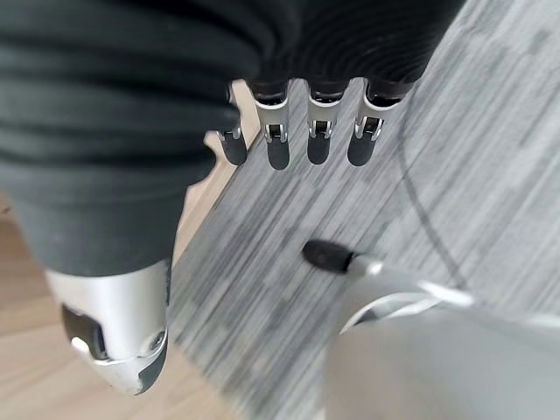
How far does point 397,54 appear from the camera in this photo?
0.248 ft

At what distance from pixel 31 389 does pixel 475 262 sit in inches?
30.14

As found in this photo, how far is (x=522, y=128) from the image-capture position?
1.759 ft

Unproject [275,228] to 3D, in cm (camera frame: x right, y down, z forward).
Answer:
(1.9, 1.3, 64.0)

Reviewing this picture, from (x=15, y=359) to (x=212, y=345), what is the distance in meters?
0.37

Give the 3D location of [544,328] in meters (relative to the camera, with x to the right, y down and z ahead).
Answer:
(0.179, 0.068, 0.175)

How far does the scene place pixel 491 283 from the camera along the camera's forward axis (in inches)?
21.14

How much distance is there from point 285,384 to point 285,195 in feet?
1.39

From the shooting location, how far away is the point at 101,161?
1.78 inches

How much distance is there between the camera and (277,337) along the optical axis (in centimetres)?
62.0

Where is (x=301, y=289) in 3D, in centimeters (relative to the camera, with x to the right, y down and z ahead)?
(7.7, 14.7, 61.6)

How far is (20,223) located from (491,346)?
22.7 centimetres

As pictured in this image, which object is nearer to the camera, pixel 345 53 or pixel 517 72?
pixel 345 53

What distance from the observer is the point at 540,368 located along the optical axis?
0.457 feet

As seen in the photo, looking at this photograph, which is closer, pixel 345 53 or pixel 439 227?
pixel 345 53

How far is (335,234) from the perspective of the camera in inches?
23.88

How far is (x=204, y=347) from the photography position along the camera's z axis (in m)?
0.66

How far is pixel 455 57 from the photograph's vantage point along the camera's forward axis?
0.57m

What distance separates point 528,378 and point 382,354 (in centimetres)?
8.3

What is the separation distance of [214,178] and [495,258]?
0.60 m

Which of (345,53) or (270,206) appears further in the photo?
(270,206)
